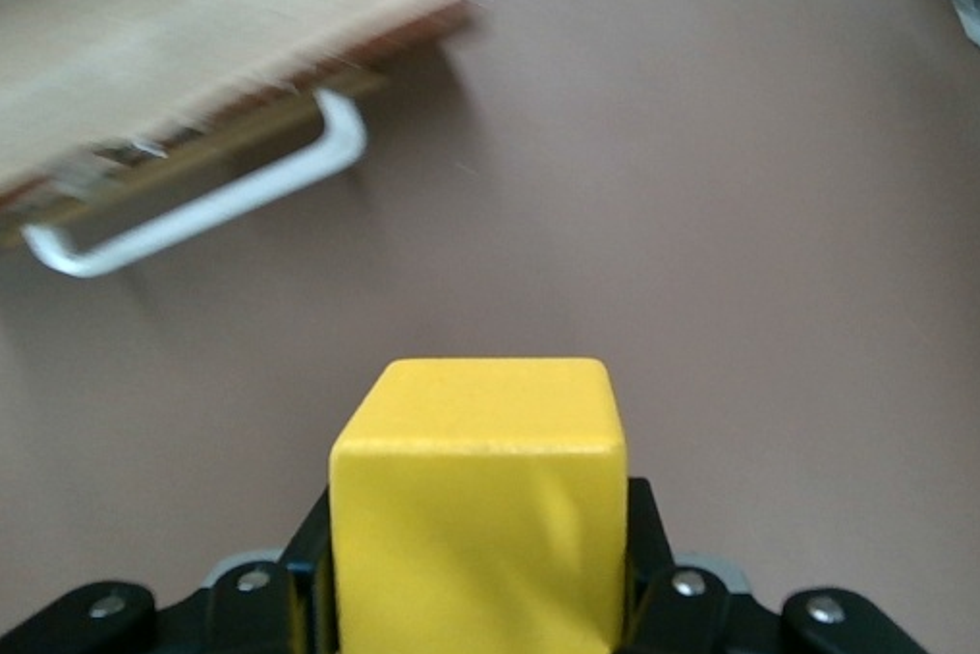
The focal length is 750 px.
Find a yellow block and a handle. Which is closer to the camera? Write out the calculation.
Yellow block: at (477, 469), depth ≈ 12.7 cm
Handle: at (340, 145), depth ≈ 37.4 cm
Depths: 12.7 < 37.4
Closer: yellow block
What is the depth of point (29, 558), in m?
0.524
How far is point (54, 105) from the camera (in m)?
0.389
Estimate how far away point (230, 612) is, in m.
0.108
